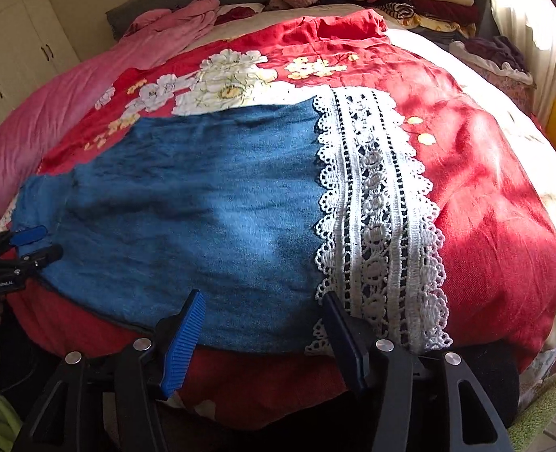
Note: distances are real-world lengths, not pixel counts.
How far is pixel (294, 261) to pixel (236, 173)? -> 9 cm
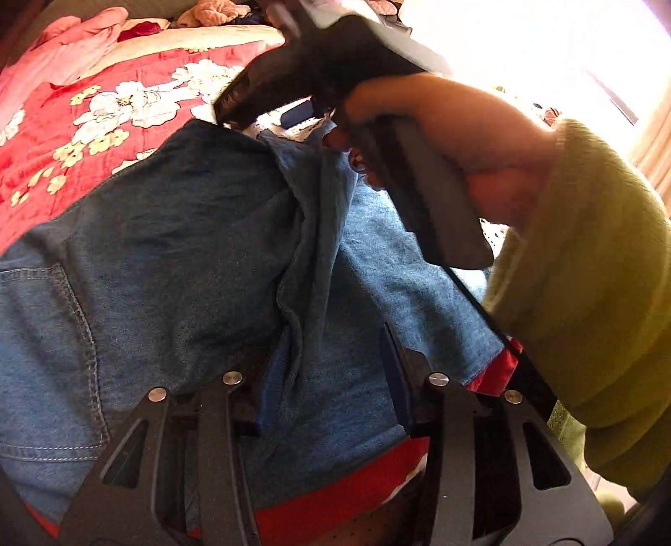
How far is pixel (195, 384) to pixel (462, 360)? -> 16 cm
